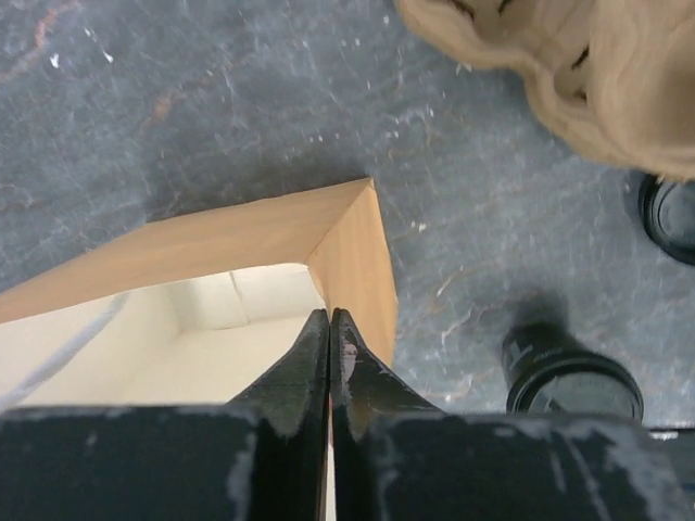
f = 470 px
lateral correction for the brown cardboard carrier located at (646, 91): Right
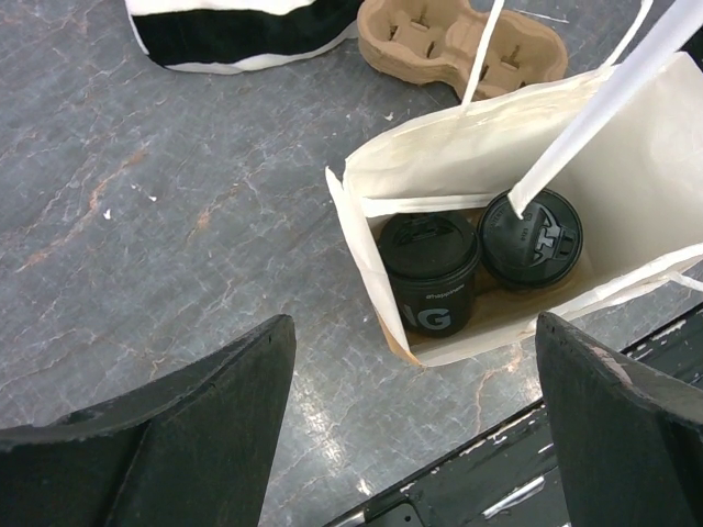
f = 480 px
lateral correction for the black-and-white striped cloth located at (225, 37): Left
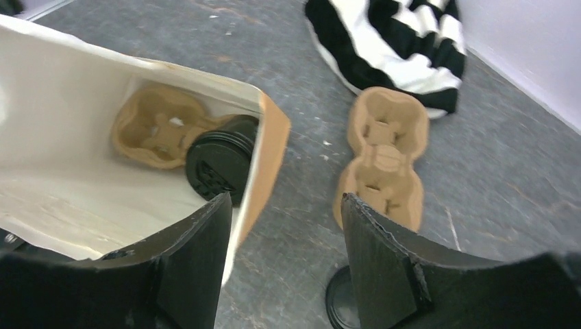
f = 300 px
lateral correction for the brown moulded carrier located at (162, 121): Left
